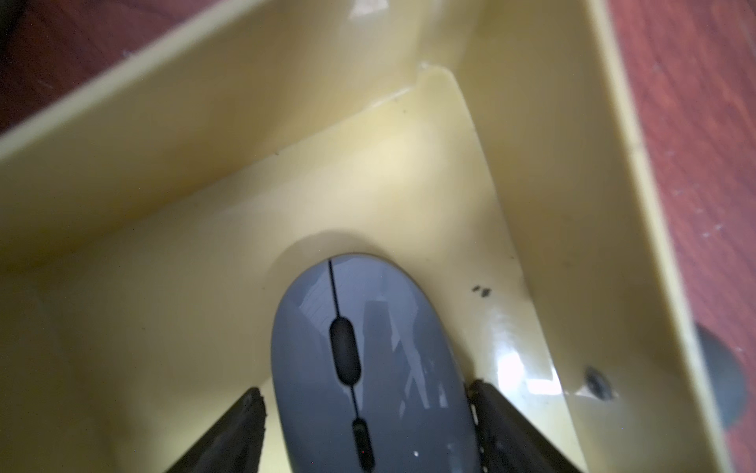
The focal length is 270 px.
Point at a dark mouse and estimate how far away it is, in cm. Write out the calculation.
Pixel: (374, 408)
Edges: (274, 383), (452, 356)
Span in the image = √((452 − 274)² + (383 − 356)²) = 180 px
True span ≈ 6.0 cm
Distance from the camera = focal length × true span / span in the image = 270 × 6.0 / 180 = 9.0 cm
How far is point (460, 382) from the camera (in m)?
0.09
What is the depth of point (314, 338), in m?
0.09
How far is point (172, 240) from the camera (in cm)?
11.8
